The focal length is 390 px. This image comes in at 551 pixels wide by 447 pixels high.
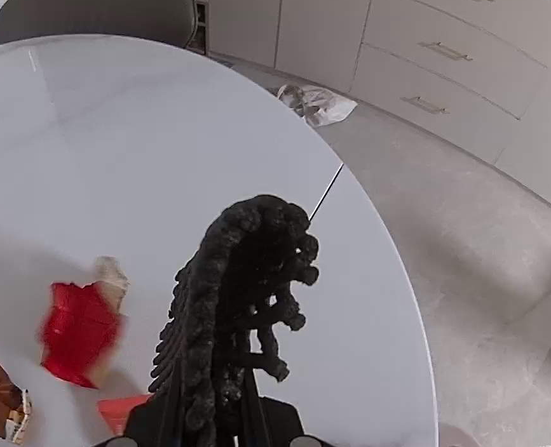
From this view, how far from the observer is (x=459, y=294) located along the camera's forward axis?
1275 millimetres

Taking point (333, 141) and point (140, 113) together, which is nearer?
point (140, 113)

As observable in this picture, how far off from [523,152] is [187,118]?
174.6cm

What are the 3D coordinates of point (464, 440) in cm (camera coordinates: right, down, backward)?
(29.9, 30.4, -47.2)

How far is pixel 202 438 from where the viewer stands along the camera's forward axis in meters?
0.082

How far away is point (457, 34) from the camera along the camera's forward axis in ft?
4.611

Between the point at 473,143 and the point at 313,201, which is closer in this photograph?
the point at 313,201

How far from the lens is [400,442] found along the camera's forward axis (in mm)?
261

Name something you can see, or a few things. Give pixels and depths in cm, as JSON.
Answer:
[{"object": "round white table", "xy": [27, 136], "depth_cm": 42.8}, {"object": "plastic bag", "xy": [316, 101], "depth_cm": 171.5}, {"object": "grey chair", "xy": [97, 6], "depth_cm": 65.8}, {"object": "red wrapper", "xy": [78, 333], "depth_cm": 24.0}]

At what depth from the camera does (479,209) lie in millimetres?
1565

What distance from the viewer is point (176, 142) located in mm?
435

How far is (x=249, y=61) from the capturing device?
6.528 ft

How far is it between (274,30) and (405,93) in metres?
0.687

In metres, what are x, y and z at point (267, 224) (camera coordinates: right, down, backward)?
(-0.002, 0.000, -0.112)

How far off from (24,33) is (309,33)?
1.365 m

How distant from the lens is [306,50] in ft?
5.885

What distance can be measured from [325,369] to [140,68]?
0.493m

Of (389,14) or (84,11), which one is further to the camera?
(389,14)
